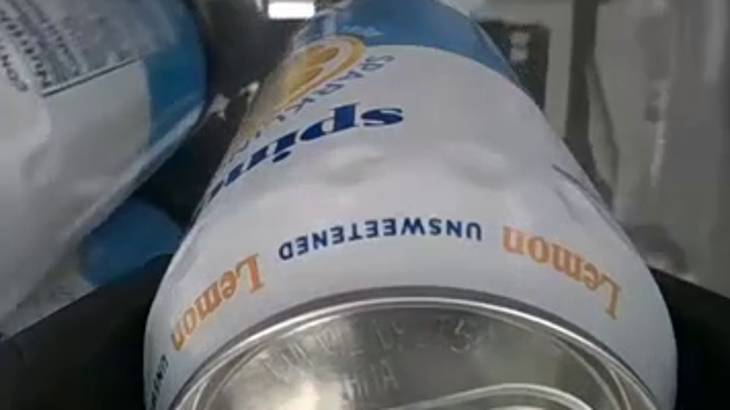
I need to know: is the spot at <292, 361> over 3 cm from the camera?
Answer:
yes
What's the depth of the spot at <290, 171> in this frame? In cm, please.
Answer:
7.9 cm
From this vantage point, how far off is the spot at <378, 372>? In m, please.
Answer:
0.066 m
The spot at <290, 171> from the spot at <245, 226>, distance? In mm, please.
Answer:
9 mm
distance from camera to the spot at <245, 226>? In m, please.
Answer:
0.074 m
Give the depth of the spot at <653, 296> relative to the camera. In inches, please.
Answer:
3.0 in
